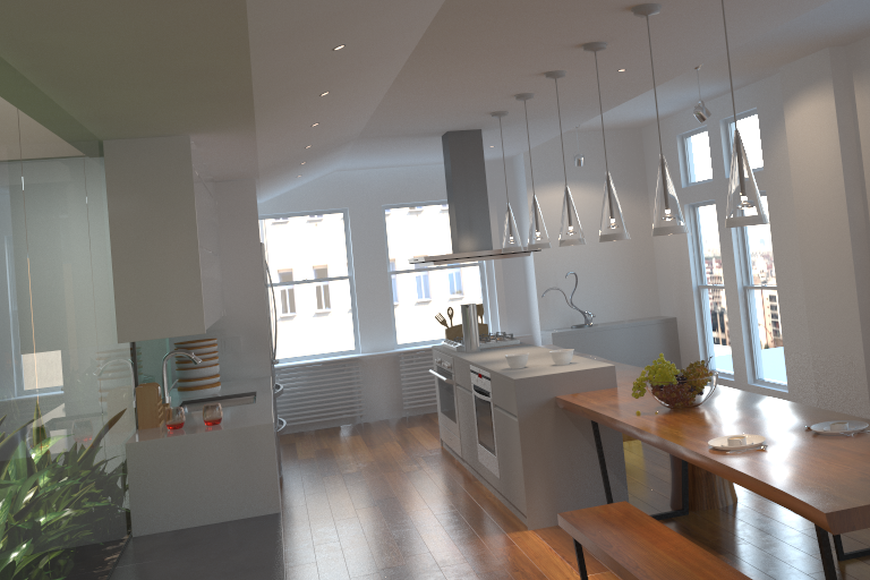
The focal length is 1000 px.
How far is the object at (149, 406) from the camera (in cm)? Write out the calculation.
Edges: (148, 382), (151, 428)
Real span ≈ 24.3 cm
Span in the image = √((151 - 148)² + (428 - 382)²) = 46 px
Depth = focal length · real span / span in the image = 1000 · 24.3 / 46 = 528.3 cm
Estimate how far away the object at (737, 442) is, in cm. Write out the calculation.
Edges: (709, 446), (765, 439)
Real span ≈ 22.0 cm
Span in the image = √((765 - 709)² + (446 - 439)²) = 56 px
Depth = focal length · real span / span in the image = 1000 · 22.0 / 56 = 392.9 cm
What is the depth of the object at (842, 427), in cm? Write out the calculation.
Edges: (809, 427), (869, 428)
Real span ≈ 24.0 cm
Span in the image = √((869 - 809)² + (428 - 427)²) = 60 px
Depth = focal length · real span / span in the image = 1000 · 24.0 / 60 = 400.0 cm
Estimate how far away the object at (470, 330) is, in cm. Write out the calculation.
Edges: (468, 303), (472, 352)
Real span ≈ 36.0 cm
Span in the image = √((472 - 468)² + (352 - 303)²) = 49 px
Depth = focal length · real span / span in the image = 1000 · 36.0 / 49 = 734.7 cm
